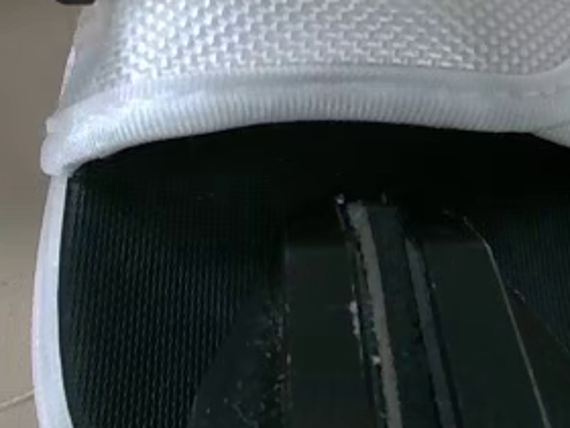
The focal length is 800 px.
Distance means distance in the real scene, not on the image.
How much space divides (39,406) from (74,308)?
1.4 centimetres

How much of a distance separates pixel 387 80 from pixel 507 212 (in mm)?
34

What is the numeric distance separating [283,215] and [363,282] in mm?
30

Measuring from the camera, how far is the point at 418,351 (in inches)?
2.51

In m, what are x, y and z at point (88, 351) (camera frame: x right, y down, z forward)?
(-0.024, 0.016, 0.097)

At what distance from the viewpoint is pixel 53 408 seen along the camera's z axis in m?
0.098

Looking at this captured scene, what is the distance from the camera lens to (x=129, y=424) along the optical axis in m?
0.095

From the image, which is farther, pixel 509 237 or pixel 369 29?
pixel 509 237

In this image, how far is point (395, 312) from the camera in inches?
2.63

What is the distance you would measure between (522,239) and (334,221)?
0.035m

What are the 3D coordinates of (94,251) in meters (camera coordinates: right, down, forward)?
(-0.023, 0.004, 0.098)

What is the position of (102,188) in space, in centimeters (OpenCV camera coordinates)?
(-2.3, -0.3, 9.8)

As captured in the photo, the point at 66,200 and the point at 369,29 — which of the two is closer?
the point at 369,29

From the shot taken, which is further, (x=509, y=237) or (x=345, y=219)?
(x=509, y=237)

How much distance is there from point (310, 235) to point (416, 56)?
21mm

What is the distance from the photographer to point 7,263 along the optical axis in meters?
0.116

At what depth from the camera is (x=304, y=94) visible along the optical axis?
0.259 feet

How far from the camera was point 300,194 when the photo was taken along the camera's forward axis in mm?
98

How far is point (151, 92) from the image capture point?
81mm

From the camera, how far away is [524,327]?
0.067 metres
